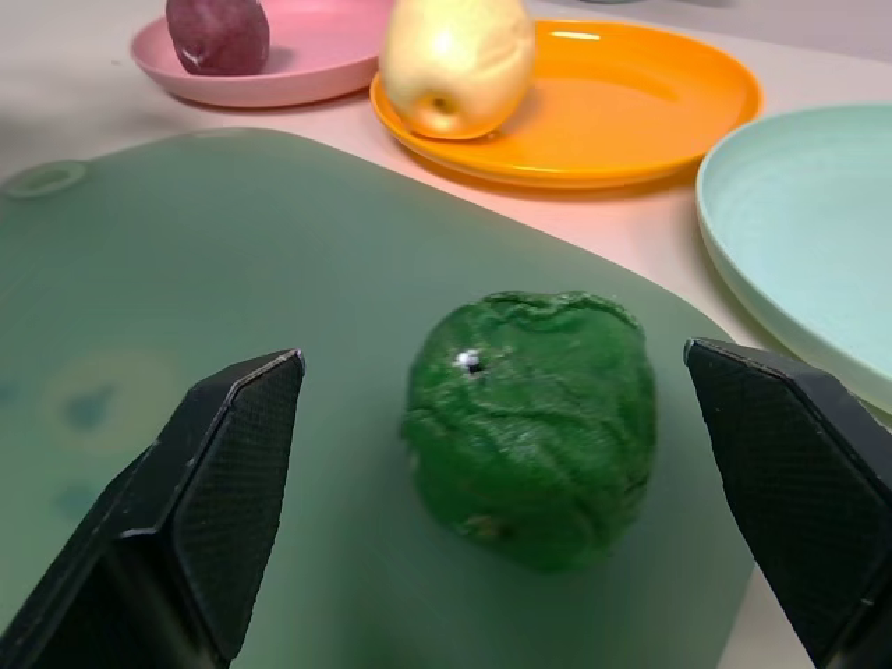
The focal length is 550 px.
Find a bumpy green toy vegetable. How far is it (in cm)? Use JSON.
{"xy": [530, 427], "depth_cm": 9.8}
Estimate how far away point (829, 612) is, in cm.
6.4
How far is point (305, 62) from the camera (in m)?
0.362
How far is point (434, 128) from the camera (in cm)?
26.1
